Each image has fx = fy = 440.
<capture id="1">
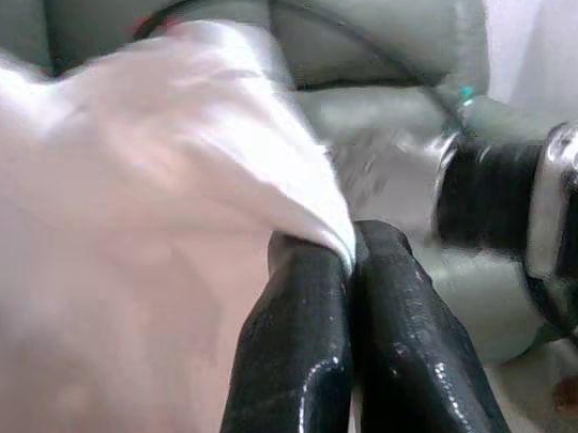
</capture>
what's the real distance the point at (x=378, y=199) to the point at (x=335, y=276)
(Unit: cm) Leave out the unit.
17.2

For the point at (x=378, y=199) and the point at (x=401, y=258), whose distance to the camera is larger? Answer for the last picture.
point at (x=378, y=199)

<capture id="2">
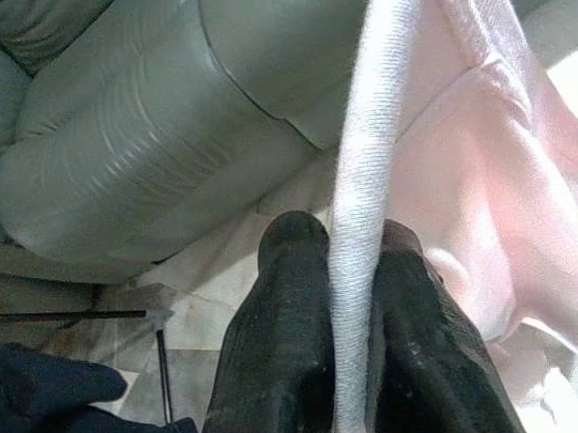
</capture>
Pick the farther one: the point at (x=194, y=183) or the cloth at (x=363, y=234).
point at (x=194, y=183)

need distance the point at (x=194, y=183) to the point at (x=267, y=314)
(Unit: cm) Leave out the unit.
78.2

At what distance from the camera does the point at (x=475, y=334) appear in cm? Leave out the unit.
6.1

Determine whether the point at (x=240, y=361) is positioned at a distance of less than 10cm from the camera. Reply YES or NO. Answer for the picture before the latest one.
YES

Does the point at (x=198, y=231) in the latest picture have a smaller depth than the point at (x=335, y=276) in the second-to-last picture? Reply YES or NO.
NO

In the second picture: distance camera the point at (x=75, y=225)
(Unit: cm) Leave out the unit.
82.9

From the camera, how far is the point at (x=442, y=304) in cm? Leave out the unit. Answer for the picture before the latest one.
6.6

